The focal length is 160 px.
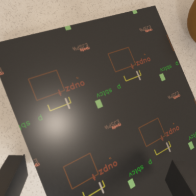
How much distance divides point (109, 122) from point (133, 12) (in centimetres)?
9.7

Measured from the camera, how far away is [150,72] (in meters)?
0.136

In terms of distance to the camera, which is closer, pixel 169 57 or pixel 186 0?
pixel 169 57

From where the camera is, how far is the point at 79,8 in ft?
0.474

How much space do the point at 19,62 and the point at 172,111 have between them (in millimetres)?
125

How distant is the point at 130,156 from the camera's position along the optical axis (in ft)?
0.392

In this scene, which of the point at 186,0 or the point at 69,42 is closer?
the point at 69,42

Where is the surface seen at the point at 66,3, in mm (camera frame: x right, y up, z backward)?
(-28, 84, -141)

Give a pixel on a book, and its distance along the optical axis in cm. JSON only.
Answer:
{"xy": [105, 106], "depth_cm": 11.8}

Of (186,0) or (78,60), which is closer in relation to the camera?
(78,60)

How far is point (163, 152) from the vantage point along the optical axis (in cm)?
12.9

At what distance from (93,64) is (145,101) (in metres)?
0.052

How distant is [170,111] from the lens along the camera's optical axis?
13.7cm

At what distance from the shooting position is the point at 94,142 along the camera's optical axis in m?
0.112

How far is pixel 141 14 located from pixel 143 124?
0.095 m

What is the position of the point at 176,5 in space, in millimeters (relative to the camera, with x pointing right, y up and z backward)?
(88, 104, -184)

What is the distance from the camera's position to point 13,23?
12.3 centimetres

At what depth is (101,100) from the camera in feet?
0.387
